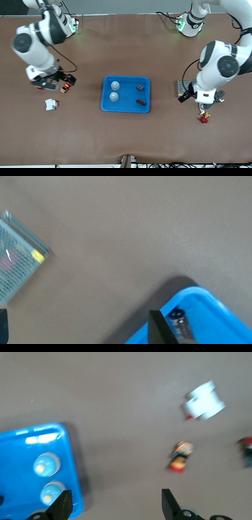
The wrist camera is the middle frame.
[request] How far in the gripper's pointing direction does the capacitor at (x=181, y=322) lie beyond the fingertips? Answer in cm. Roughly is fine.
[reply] 22
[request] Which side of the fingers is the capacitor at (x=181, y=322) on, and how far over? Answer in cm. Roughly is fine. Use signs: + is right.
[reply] 16
